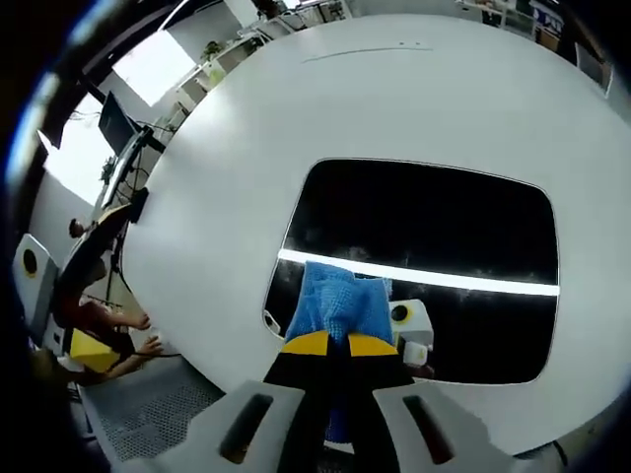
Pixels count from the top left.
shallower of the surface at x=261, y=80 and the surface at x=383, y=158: the surface at x=383, y=158
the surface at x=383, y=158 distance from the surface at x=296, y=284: 13.3 cm
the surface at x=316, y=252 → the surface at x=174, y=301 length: 20.4 cm
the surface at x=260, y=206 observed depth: 20.2 cm
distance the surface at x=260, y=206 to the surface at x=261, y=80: 36.8 cm
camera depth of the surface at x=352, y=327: 10.4 cm
